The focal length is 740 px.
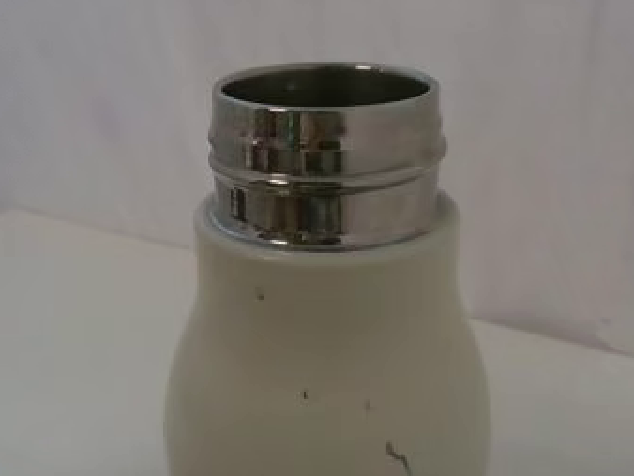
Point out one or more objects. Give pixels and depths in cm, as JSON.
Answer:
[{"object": "thermos", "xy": [323, 437], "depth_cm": 12.2}]

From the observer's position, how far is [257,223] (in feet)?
0.381

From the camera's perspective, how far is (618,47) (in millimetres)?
392

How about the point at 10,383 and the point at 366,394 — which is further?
the point at 10,383

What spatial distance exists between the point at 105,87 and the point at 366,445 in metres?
0.528

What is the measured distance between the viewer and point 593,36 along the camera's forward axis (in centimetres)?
39.7

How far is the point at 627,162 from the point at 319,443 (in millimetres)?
343

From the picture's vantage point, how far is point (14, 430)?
1.348 ft

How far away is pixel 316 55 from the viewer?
0.488m

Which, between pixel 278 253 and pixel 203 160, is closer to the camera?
pixel 278 253

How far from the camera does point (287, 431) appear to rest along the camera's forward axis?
122 millimetres

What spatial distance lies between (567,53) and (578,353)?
0.599ft

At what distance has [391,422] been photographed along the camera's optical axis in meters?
0.124

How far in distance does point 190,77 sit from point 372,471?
0.463 m

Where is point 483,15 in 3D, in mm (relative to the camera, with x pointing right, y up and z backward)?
(92, 123, -424)

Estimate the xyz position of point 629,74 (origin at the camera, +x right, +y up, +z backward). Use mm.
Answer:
(162, 85, -394)

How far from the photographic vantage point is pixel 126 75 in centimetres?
58.0

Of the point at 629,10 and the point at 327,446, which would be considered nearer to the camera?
the point at 327,446
